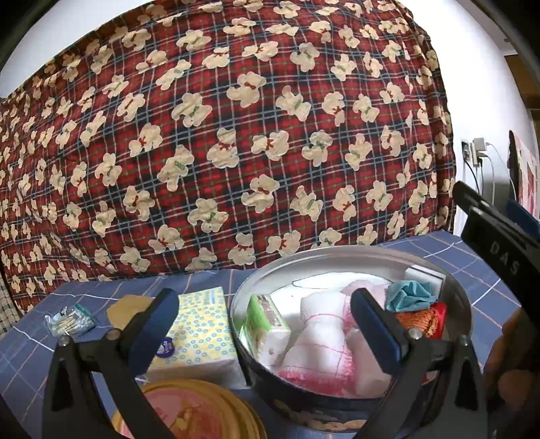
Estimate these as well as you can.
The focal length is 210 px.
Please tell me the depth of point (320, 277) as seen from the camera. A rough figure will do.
33 centimeters
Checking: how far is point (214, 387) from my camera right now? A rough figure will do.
12 centimeters
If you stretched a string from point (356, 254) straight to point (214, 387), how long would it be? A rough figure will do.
28 centimeters
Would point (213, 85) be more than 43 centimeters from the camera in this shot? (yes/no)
no
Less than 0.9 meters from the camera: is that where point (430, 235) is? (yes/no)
yes
